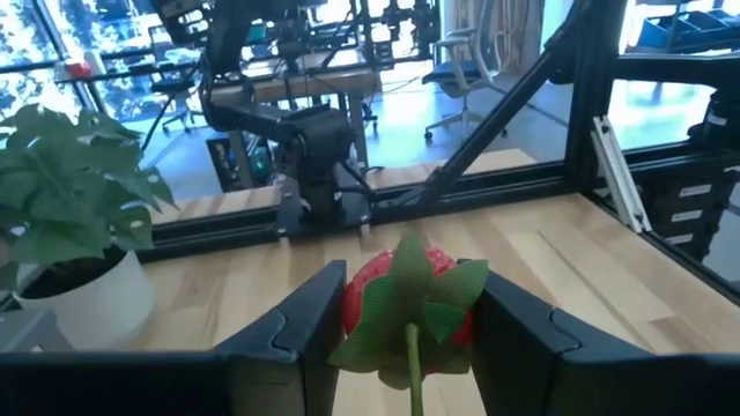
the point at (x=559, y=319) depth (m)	0.07
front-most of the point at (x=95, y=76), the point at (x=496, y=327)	point at (x=496, y=327)
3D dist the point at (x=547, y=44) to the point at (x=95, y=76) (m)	4.07
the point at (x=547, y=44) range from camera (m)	0.45
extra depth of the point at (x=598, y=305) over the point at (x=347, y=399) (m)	0.05
